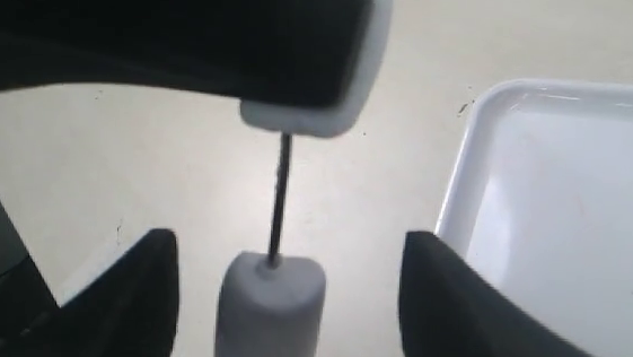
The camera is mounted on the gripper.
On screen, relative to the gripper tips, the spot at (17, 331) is lower.
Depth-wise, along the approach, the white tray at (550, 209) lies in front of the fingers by 17.3 centimetres.
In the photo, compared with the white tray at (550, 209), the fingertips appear lower.
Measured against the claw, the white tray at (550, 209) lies right.
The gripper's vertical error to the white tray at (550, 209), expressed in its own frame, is 8.5 centimetres down.
